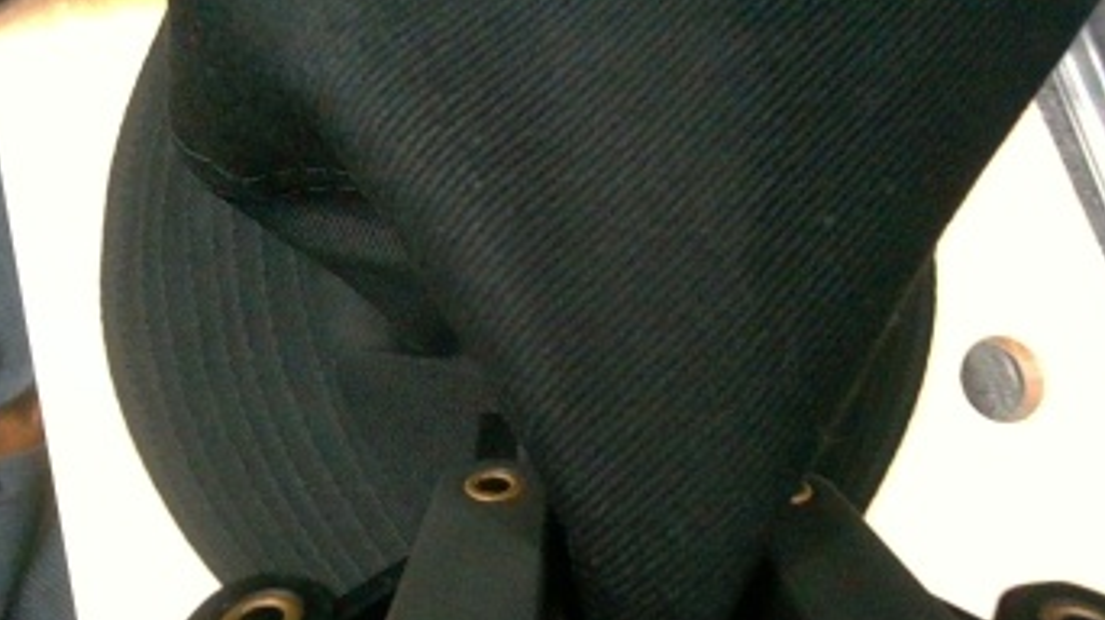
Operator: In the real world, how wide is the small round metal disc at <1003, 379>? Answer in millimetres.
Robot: 45 mm.
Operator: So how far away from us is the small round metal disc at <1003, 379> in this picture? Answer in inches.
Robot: 15.2 in.
